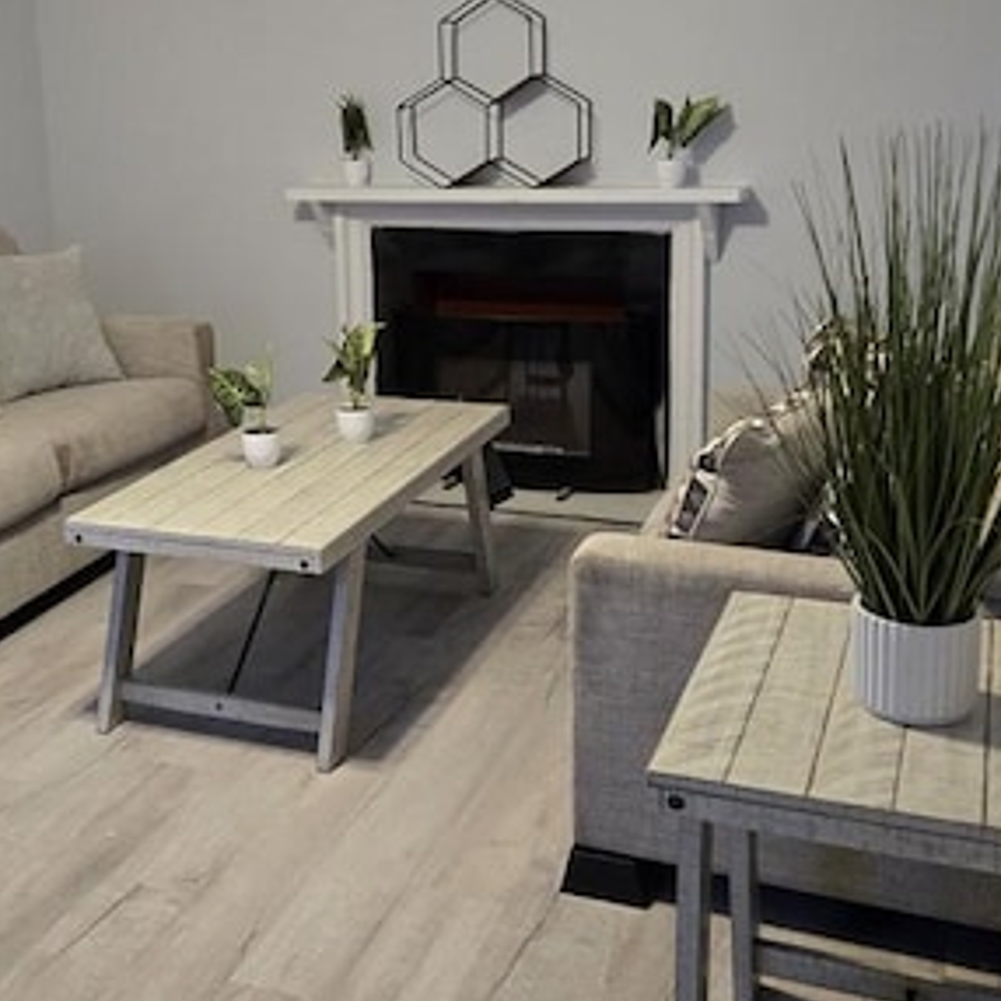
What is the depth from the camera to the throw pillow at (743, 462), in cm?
232.0
